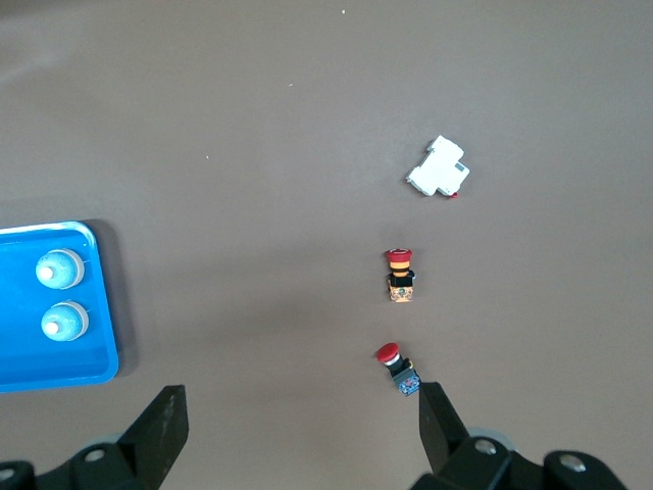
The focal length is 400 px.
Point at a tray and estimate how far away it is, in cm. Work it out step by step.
Position in the image: (35, 362)
Edge pixels: (45, 224), (60, 386)
Size in the image = √((60 − 45)² + (386 − 224)²) = 163 px
Real size ≈ 26.3 cm
Distance from the camera = focal length × real size / size in the image = 400 × 26.3 / 163 = 64.5 cm
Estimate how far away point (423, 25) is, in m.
0.568
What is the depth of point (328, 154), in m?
0.598
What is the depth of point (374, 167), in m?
0.598
